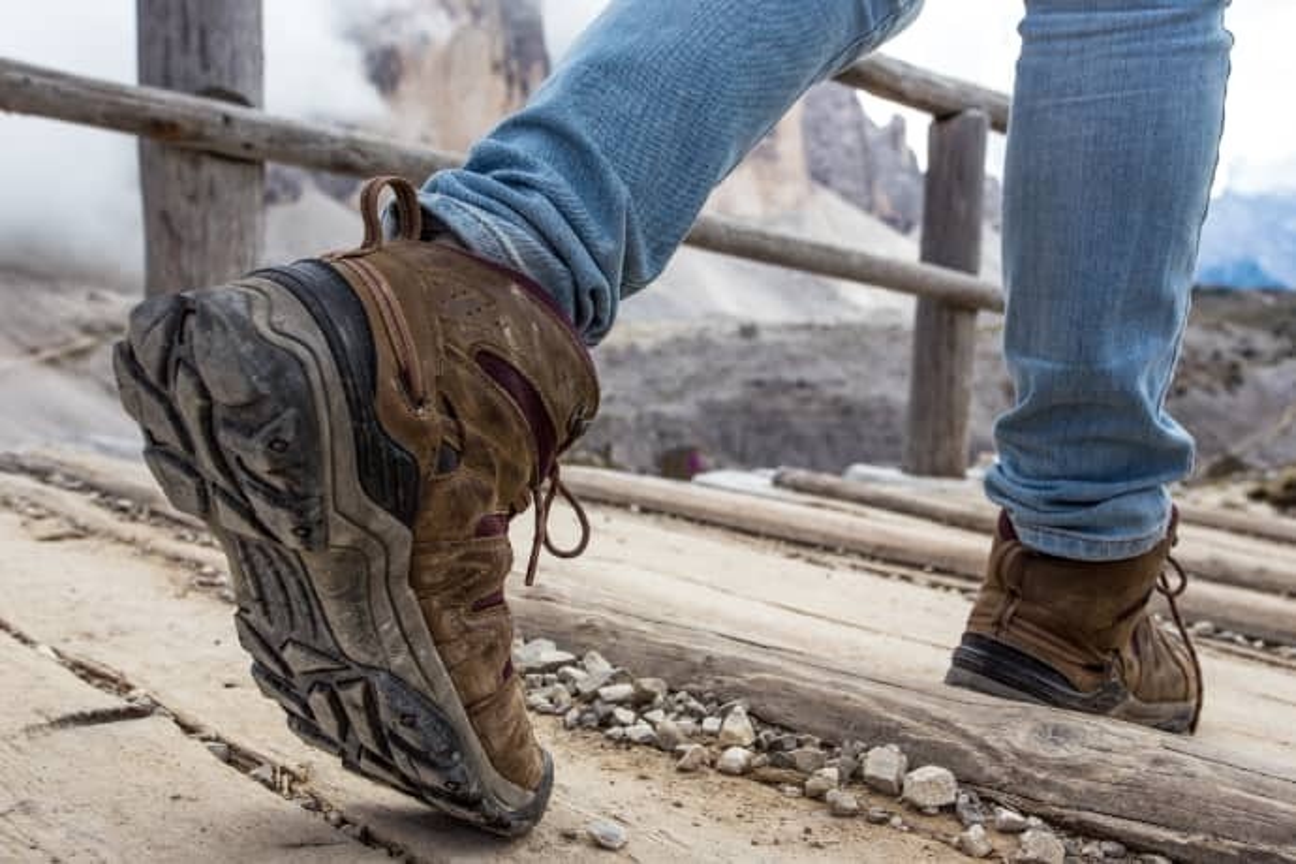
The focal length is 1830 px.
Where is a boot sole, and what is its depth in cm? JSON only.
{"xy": [307, 540], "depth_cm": 79.5}
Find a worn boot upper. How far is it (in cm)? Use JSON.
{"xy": [470, 446], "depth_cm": 84.8}
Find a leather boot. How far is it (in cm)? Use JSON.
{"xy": [374, 489], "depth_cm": 80.8}
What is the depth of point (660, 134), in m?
0.922
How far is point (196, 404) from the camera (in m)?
0.782
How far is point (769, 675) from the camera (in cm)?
110.5
